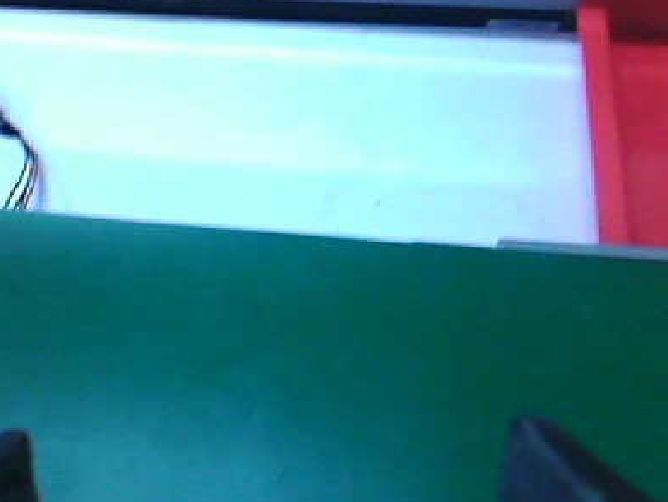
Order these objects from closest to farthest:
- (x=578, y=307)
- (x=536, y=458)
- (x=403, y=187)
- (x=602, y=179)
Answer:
(x=536, y=458), (x=578, y=307), (x=602, y=179), (x=403, y=187)

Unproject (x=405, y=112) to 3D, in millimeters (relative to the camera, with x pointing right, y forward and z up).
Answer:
(37, 449, 73)

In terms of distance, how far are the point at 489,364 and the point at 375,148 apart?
6.28 inches

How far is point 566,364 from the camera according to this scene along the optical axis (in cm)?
31.6

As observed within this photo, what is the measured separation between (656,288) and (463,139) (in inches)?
5.63

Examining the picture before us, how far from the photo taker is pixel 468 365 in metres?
0.32

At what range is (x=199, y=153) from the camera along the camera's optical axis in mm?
435

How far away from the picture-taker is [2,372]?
0.31 m

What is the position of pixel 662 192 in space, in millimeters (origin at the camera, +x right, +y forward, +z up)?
(157, 424, 28)

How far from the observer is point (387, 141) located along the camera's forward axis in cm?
44.1

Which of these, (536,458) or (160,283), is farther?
(160,283)

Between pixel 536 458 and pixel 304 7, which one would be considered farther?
pixel 304 7

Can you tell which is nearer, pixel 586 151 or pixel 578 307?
pixel 578 307

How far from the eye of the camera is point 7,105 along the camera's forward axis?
44.7 centimetres

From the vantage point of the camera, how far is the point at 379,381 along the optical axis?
1.022 ft

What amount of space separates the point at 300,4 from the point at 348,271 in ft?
0.70

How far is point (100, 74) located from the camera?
1.503 ft

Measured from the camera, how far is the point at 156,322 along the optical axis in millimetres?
319

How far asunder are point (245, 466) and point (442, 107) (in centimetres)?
23.4

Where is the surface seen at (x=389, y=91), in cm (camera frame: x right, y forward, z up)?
(2.9, 45.5, 8.5)

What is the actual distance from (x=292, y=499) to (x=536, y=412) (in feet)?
0.30

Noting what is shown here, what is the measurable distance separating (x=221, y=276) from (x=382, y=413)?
81mm

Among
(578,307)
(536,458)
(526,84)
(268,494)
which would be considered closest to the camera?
(536,458)
